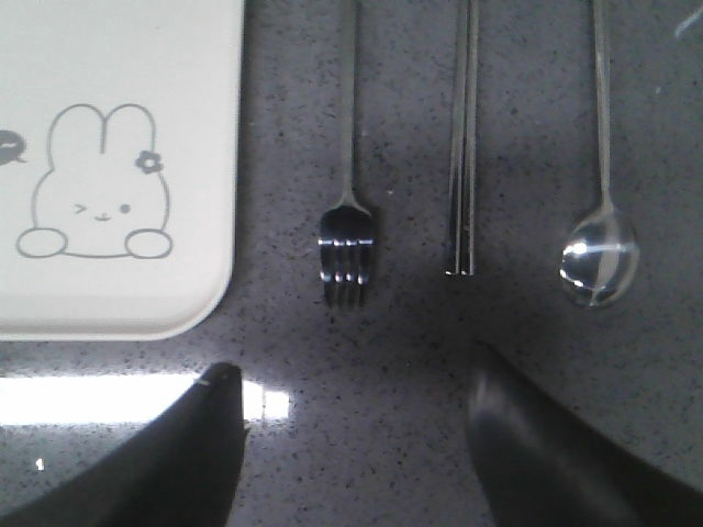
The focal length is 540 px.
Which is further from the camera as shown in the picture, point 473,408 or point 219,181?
point 219,181

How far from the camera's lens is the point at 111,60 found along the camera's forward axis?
0.25 meters

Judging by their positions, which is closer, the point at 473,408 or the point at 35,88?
the point at 473,408

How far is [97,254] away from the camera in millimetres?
245

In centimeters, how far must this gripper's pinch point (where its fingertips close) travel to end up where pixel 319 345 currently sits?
13.3

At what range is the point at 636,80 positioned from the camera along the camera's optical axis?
0.880ft

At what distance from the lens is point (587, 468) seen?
72 millimetres

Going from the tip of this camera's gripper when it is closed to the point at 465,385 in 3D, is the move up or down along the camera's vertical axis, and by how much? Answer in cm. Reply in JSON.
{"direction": "down", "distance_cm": 3.0}

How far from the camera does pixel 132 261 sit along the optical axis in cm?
24.5

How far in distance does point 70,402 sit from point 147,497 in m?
0.20

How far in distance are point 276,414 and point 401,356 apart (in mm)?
62

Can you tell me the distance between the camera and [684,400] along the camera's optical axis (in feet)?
0.84

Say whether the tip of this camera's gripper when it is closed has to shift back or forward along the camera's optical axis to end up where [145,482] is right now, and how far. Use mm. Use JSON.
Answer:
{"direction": "back", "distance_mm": 45}

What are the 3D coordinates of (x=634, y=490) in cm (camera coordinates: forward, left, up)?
(6.7, -3.5, -2.9)

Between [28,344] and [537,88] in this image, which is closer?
[28,344]

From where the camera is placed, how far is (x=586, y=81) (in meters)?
0.27

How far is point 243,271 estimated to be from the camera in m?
0.25

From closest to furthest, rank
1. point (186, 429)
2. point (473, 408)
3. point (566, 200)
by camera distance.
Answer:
point (186, 429) < point (473, 408) < point (566, 200)

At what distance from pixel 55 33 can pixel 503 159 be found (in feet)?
0.72

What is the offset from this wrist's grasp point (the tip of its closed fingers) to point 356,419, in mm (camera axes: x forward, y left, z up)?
(130, -1, -45)

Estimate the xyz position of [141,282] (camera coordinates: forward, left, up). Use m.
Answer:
(0.244, 0.093, -0.014)

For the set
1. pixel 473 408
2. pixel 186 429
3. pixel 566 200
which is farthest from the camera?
pixel 566 200

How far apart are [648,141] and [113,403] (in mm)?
279

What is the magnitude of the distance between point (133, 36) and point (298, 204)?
11.0 centimetres

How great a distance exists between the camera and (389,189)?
0.26m

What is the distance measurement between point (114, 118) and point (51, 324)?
0.10m

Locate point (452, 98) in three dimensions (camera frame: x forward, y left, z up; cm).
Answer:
(26.2, -5.0, 7.4)
